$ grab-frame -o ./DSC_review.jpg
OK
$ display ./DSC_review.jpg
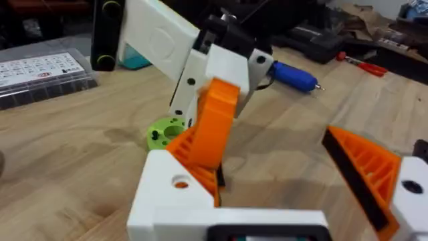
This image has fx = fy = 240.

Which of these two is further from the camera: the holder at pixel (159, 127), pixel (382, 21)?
pixel (382, 21)
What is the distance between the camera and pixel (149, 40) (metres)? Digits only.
0.248
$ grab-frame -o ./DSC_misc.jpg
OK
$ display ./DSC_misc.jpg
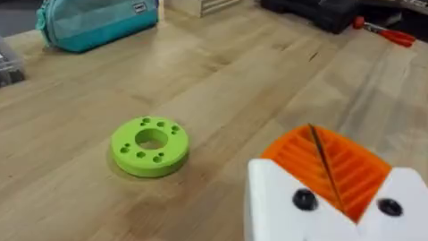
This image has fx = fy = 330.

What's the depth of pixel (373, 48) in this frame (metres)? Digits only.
0.755
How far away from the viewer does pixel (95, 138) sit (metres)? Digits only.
0.407
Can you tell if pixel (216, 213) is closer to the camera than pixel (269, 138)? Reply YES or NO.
YES.
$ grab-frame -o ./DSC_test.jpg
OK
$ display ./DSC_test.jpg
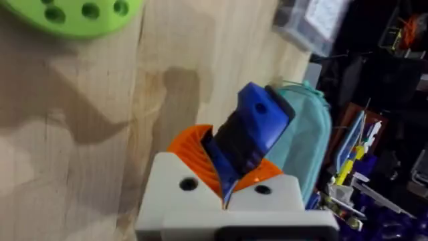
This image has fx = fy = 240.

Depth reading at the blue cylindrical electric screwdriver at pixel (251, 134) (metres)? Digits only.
0.163
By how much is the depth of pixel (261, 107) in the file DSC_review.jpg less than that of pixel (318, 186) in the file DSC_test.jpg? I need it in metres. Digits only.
0.695
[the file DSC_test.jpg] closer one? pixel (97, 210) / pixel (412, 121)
pixel (97, 210)
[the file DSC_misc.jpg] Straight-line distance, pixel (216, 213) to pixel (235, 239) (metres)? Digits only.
0.034
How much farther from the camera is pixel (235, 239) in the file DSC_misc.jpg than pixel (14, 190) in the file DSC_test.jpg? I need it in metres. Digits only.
0.149
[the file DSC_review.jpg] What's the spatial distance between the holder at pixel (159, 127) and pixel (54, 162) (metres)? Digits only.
0.156
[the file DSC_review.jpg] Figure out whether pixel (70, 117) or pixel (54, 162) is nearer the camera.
pixel (54, 162)
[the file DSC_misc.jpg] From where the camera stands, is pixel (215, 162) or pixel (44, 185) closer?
pixel (44, 185)
